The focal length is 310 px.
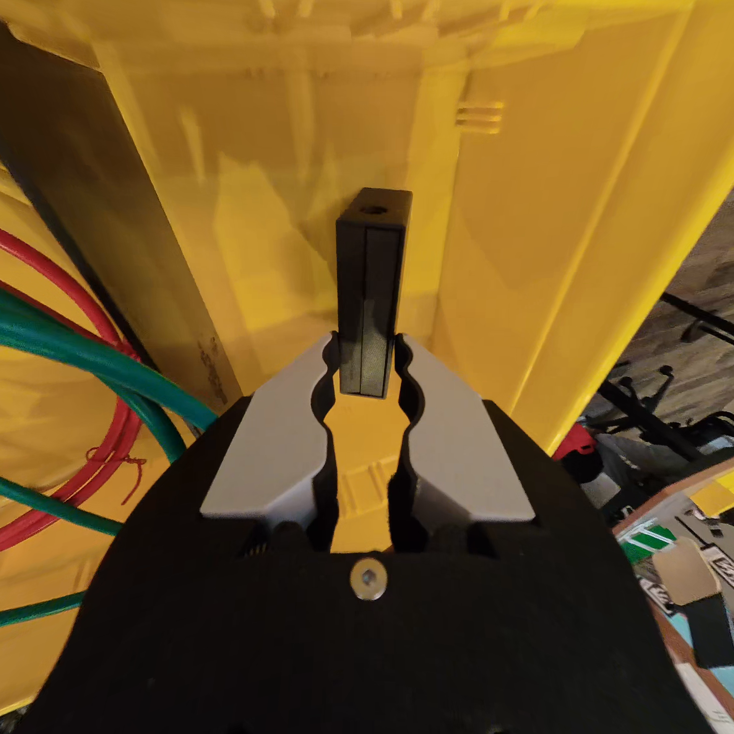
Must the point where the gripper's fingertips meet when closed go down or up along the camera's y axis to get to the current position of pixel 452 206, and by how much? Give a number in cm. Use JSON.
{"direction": "up", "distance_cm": 6.8}

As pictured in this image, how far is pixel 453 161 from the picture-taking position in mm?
145

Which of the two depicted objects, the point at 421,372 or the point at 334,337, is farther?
the point at 334,337

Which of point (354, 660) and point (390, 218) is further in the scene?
point (390, 218)

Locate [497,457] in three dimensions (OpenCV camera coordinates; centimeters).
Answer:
(3.2, 2.2, 7.5)

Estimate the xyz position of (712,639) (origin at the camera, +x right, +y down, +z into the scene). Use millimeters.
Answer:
(1511, 1194, 1349)

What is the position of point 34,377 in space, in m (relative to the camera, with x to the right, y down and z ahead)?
(-0.158, 0.005, 0.146)

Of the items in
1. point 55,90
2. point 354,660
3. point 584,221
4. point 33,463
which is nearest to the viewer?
point 354,660

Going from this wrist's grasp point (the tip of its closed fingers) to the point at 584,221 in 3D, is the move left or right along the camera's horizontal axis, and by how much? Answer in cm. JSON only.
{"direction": "right", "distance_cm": 7.1}

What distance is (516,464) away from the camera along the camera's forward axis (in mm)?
74

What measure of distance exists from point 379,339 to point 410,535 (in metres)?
0.091

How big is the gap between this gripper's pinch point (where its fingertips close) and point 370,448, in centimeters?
9.1

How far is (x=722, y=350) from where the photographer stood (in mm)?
2402

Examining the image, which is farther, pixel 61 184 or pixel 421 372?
pixel 421 372

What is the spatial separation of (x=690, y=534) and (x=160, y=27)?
3.751 m

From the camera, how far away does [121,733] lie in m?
0.036

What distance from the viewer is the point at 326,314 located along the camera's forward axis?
6.89 inches

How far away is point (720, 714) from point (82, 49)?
4604mm

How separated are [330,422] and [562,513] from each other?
172 mm

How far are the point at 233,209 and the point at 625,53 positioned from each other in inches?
5.24

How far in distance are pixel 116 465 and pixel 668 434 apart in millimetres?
2217

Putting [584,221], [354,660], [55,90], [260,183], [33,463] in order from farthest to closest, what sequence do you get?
1. [33,463]
2. [260,183]
3. [584,221]
4. [55,90]
5. [354,660]

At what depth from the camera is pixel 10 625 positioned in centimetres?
14.7

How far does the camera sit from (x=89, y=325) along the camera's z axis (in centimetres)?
13.9

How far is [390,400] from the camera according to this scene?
0.236 metres

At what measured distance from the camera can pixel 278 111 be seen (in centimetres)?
11.4

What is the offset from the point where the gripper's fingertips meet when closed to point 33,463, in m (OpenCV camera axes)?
(-0.185, 0.068, 0.018)
